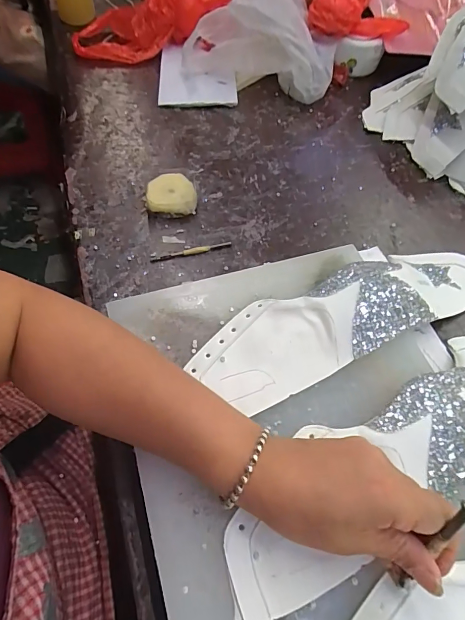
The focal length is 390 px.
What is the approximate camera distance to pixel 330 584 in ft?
0.925

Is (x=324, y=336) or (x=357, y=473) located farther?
(x=324, y=336)

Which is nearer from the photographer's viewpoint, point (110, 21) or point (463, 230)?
point (463, 230)

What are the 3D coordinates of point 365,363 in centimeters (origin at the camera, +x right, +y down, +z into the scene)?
(11.8, 4.7, 36.9)

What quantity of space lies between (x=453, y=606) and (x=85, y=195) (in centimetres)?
52.7

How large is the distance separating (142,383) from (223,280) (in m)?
0.166

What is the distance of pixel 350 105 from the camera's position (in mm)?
641

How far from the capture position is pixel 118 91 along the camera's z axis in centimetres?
60.9

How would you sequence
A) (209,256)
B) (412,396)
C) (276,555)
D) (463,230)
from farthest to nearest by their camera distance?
(463,230) → (209,256) → (412,396) → (276,555)

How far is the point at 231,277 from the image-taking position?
399 millimetres

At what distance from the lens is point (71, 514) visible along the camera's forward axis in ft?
1.382

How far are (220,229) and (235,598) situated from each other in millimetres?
364

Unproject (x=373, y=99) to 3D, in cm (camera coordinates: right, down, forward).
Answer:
(23.1, -35.2, 65.4)

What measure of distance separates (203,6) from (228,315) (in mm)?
625

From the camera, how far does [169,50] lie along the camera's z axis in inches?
25.96

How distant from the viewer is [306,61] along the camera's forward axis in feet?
1.939

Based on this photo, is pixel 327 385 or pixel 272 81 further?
pixel 272 81

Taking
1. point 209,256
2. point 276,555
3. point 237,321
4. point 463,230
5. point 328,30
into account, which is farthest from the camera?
point 328,30

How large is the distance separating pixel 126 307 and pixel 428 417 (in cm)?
27.1

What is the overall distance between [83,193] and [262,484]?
1.374 feet

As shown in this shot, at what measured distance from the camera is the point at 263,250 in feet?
1.576

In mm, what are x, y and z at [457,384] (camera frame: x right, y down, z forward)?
(184, 60, 348)

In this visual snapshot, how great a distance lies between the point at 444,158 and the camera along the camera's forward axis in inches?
22.04
